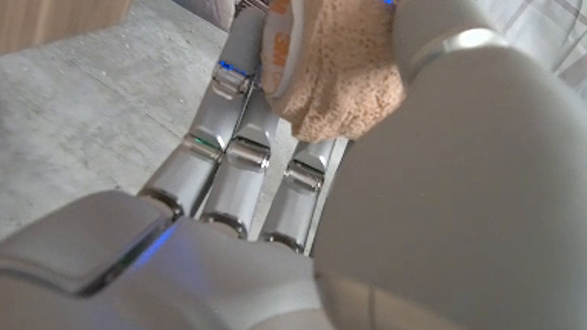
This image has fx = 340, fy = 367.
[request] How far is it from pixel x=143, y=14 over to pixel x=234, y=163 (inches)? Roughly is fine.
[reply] around 24 inches
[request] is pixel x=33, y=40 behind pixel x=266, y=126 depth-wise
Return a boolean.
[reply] true
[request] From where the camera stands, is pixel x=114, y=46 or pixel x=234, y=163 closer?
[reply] pixel x=234, y=163
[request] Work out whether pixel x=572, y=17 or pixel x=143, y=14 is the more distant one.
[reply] pixel x=143, y=14
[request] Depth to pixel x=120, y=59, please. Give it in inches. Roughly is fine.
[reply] around 19 inches
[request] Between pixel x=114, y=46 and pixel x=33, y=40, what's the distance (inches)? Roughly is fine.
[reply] around 4 inches
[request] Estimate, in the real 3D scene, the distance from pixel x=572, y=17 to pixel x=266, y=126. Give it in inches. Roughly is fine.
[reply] around 22 inches
